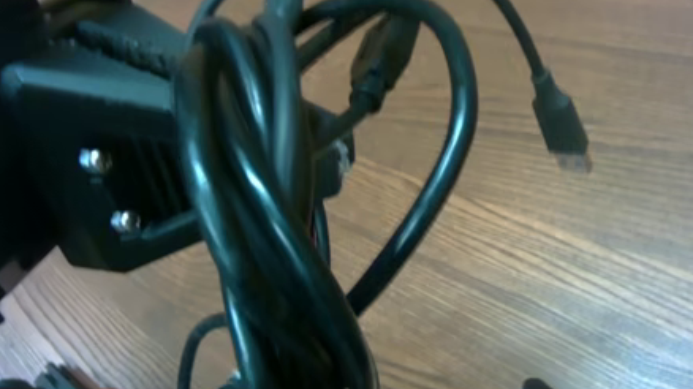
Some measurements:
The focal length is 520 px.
Is the spot at pixel (492, 168) or is the spot at pixel (35, 133) the farther one from the camera? Tell me briefly. The spot at pixel (492, 168), I'd say.
Is the spot at pixel (617, 255) or is the spot at pixel (584, 3) the farther one from the camera? Tell me briefly. The spot at pixel (584, 3), I'd say.
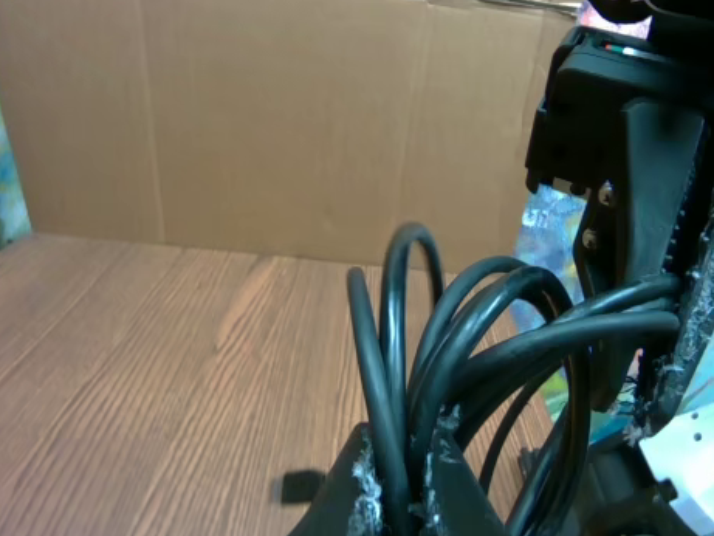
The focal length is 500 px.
Is the spot at pixel (617, 298) or is the spot at pixel (116, 487) the farther one from the camera? Tell me briefly. The spot at pixel (116, 487), I'd say.
Is the spot at pixel (412, 174) or is the spot at pixel (603, 90) the farther one from the camera? Tell me briefly. The spot at pixel (412, 174), I'd say.
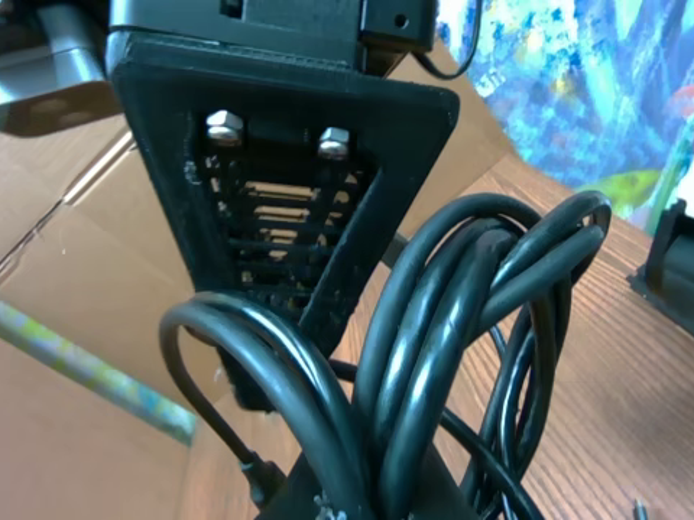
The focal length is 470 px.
Is the spot at pixel (315, 211) or is the spot at pixel (191, 367) the farther one from the camera? Tell me briefly. The spot at pixel (191, 367), I'd say.
